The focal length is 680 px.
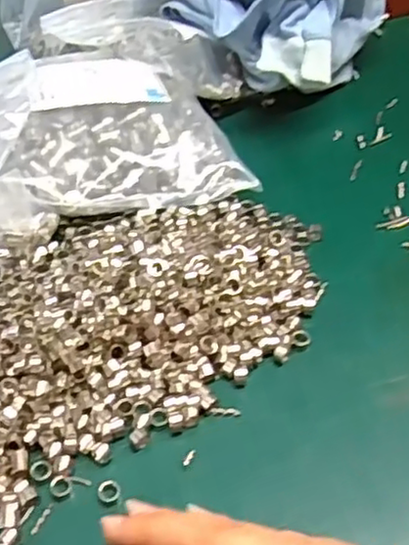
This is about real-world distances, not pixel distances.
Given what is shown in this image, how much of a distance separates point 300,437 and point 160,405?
0.240 feet

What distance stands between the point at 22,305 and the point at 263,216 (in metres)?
0.17

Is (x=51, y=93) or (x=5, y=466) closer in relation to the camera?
(x=5, y=466)

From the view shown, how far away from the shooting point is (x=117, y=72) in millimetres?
512

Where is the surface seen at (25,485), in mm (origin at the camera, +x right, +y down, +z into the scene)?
(-84, 100, 315)

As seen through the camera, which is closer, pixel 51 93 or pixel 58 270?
pixel 58 270

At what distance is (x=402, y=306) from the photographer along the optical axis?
41.1 cm

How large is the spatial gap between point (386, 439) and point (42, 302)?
20.1 cm

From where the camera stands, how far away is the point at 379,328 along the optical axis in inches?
15.70

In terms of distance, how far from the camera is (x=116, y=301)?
375 millimetres

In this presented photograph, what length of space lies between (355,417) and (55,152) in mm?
259

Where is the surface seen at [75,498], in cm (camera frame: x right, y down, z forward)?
(-6.1, 10.7, 31.8)

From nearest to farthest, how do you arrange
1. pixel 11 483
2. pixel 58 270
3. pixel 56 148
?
pixel 11 483
pixel 58 270
pixel 56 148

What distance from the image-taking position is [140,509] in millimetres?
292

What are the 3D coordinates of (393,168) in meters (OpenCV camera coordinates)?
(0.138, -0.076, 0.504)

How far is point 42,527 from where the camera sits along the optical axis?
307 millimetres

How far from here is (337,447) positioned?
0.34 metres

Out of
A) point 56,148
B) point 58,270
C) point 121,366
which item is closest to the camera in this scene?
point 121,366

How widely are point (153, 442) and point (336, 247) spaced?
0.18 meters

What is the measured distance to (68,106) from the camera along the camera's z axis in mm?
482

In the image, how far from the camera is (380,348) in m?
0.39

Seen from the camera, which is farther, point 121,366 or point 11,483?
point 121,366

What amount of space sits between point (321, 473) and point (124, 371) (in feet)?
0.37
